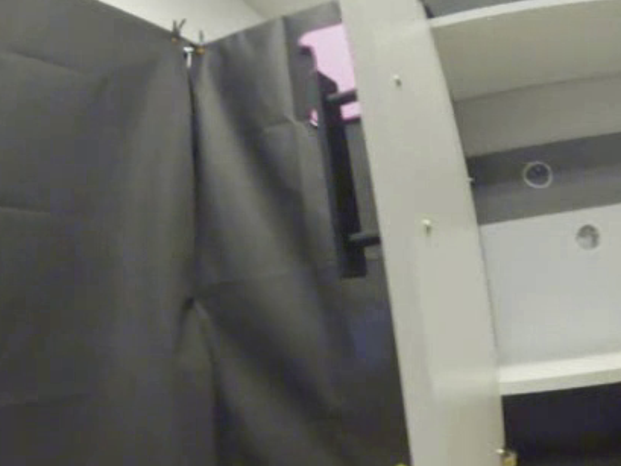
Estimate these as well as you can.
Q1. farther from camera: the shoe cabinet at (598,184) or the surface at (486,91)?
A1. the surface at (486,91)

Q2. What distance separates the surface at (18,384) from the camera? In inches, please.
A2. approx. 25.7 in

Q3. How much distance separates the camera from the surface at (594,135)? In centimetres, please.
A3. approx. 69.0 cm

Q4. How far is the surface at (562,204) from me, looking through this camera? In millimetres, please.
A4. approx. 705 mm

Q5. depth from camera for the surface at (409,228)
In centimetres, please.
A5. approx. 25.6 cm

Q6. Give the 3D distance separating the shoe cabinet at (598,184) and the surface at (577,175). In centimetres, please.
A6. approx. 4.0 cm

